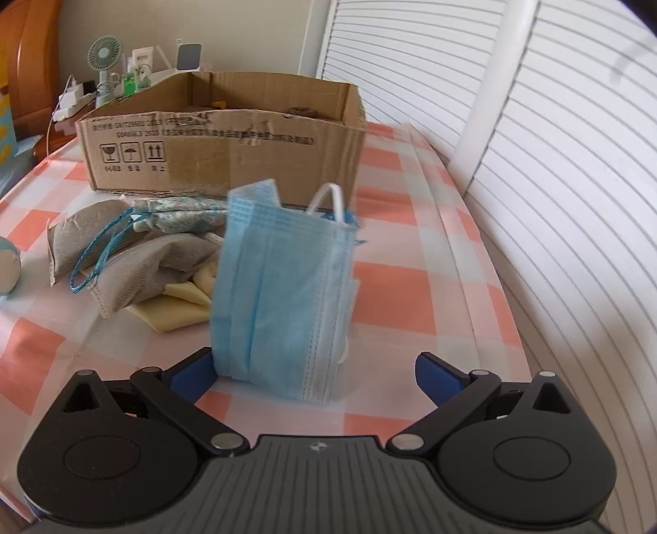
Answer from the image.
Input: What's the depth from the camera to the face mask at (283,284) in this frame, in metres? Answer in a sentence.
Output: The camera sees the face mask at (283,284) at a depth of 0.136 m.
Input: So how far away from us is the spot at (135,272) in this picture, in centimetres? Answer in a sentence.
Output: From where the picture was taken, the spot at (135,272) is about 13.6 cm away.
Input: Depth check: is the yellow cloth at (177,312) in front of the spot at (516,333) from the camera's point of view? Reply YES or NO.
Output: YES
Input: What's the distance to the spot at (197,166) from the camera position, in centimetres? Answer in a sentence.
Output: The distance between the lens and the spot at (197,166) is 21.9 cm.
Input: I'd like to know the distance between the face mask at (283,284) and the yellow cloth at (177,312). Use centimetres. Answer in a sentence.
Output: The direct distance between the face mask at (283,284) and the yellow cloth at (177,312) works out to 6.8 cm.
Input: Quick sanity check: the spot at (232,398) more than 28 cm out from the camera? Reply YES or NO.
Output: NO
